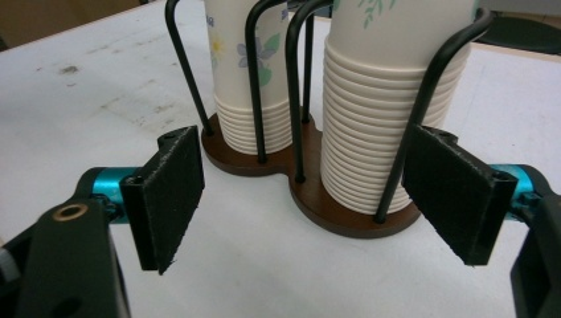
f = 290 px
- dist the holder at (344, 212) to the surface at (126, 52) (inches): 17
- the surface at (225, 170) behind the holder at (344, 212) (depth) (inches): 2
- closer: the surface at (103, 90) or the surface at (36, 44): surface at (103, 90)
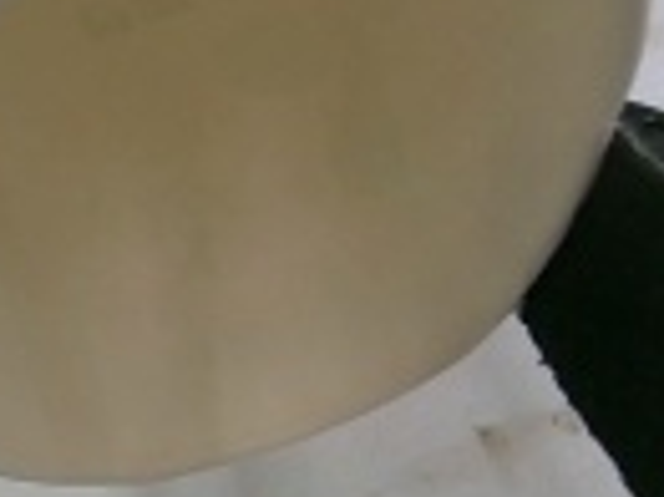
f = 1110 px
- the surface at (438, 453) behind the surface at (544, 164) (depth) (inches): 5
